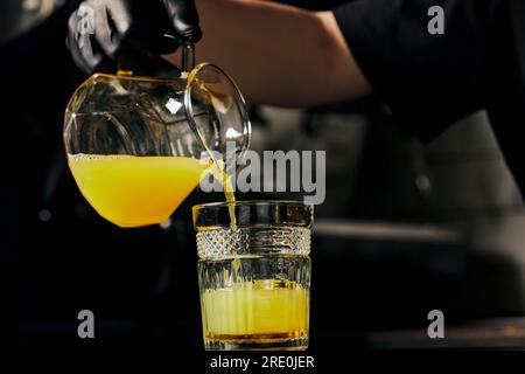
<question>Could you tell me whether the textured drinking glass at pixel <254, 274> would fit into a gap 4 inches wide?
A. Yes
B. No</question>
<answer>A</answer>
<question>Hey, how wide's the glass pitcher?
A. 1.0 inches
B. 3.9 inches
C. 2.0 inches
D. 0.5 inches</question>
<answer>B</answer>
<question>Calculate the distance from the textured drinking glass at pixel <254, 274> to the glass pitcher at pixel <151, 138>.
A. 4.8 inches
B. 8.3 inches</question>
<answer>A</answer>
